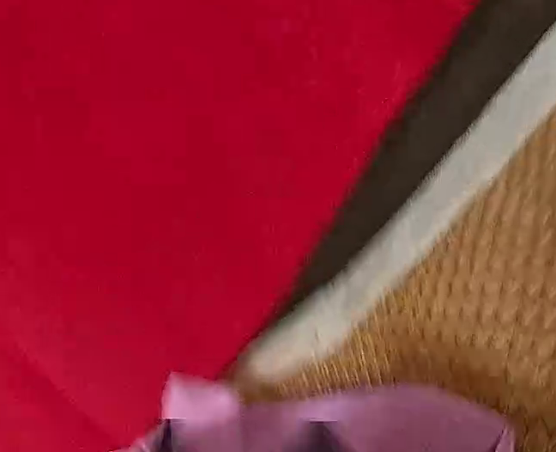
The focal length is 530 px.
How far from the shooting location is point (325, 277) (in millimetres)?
330

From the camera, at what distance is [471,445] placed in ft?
0.549

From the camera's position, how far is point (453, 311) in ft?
0.796

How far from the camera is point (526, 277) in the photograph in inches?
8.45

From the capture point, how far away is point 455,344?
235 mm
